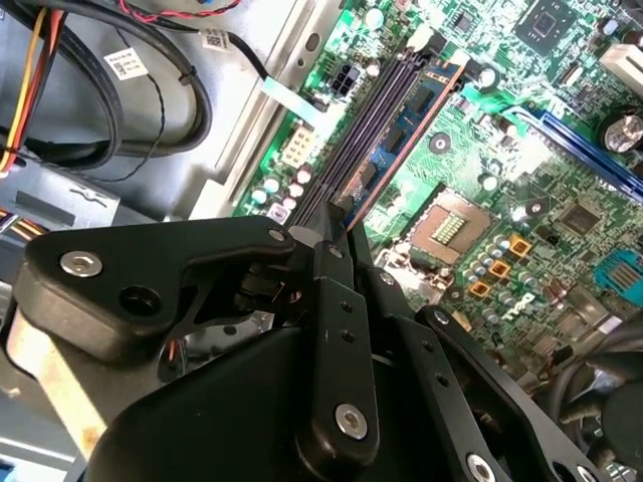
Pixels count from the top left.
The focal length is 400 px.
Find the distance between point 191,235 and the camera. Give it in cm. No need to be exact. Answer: 9cm
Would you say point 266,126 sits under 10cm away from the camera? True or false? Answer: False
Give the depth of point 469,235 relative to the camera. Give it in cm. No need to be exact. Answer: 24cm
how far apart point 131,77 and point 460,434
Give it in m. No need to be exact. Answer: 0.22m
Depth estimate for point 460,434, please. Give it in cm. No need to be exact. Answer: 7cm
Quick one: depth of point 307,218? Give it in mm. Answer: 232mm
